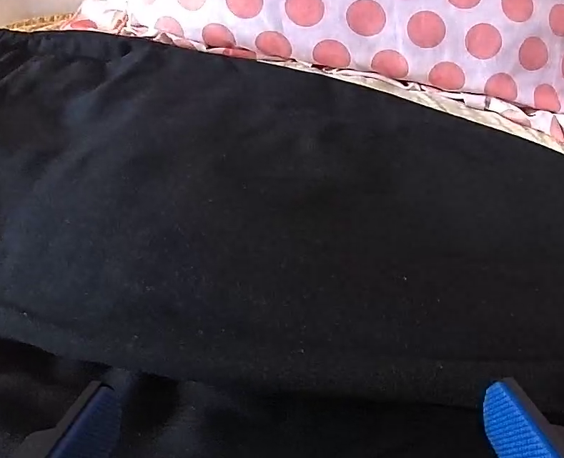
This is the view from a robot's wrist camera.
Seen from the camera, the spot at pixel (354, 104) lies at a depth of 25.8 cm.
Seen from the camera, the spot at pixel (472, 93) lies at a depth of 30.5 cm.
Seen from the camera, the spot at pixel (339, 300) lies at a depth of 13.9 cm.
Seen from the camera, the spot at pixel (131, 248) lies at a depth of 14.8 cm.
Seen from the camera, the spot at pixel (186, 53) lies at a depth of 28.7 cm.
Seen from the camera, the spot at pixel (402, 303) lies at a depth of 14.1 cm.
